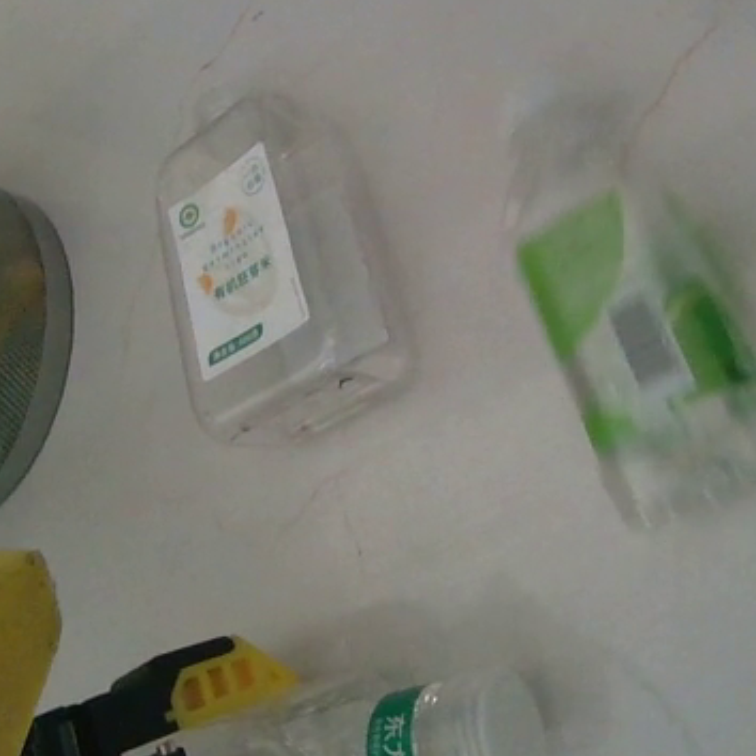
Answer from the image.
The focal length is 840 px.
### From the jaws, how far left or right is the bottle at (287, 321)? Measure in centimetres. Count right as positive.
-7.0

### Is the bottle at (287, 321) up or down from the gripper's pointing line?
down

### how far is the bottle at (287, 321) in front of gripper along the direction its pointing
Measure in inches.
8.6

